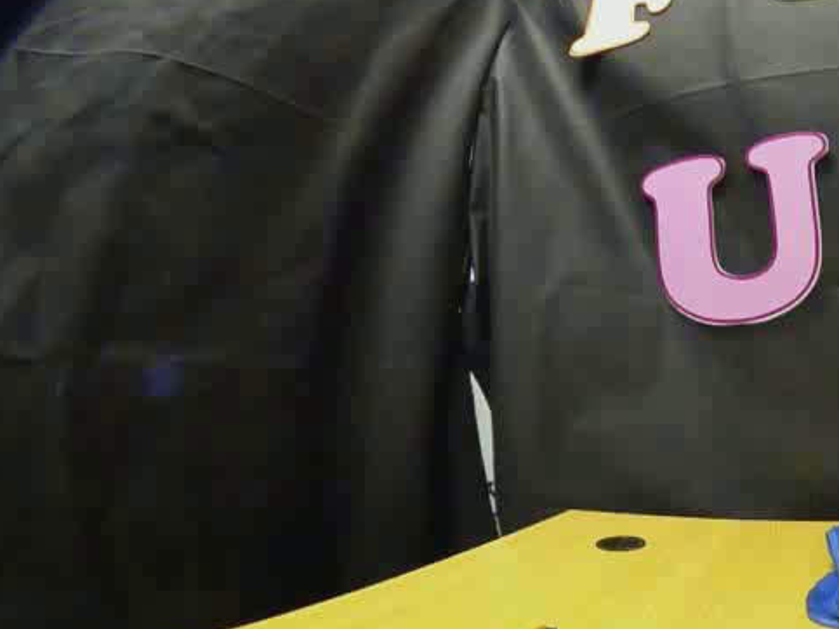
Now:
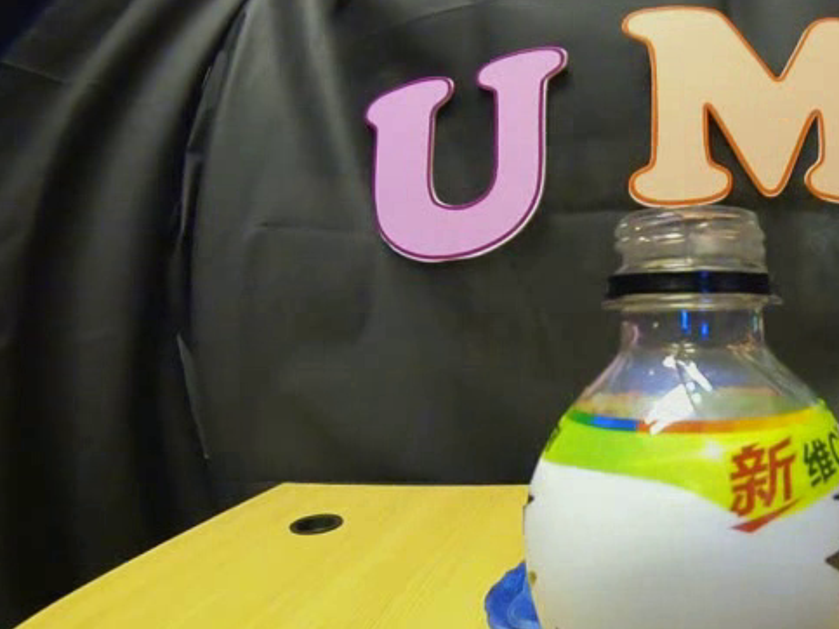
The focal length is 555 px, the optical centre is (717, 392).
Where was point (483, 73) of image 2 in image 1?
[752, 155]
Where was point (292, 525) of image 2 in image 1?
[598, 543]
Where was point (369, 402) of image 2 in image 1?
[657, 444]
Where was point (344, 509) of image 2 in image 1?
[644, 533]
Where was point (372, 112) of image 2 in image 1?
[648, 185]
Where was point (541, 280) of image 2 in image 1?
[819, 344]
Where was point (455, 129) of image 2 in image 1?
[731, 205]
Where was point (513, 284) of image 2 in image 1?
[793, 346]
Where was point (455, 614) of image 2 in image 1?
[776, 613]
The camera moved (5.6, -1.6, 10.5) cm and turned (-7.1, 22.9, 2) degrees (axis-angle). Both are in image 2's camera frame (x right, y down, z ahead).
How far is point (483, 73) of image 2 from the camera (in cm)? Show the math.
Match in image 1: (752, 155)
Lens distortion: too large to triangulate
Estimated depth ≈ 61.9 cm
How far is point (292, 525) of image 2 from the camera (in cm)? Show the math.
Match in image 1: (598, 543)
Lens distortion: too large to triangulate
Estimated depth ≈ 41.6 cm
